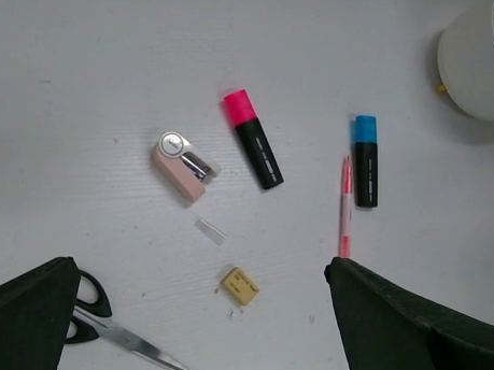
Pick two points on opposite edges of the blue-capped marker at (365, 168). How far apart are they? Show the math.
Real size ≈ 10.5 cm
Edges: (365, 115), (365, 207)
Apparent size = 207 - 115 = 92 px
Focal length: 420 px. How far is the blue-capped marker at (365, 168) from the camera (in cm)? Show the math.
Depth = focal length * real size / apparent size = 420 * 10.5 / 92 = 47.9 cm
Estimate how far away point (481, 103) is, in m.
0.503
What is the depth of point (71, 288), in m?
0.145
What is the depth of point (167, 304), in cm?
39.5
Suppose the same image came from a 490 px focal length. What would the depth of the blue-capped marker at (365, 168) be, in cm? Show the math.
Depth = focal length * real size / apparent size = 490 * 10.5 / 92 = 55.9 cm
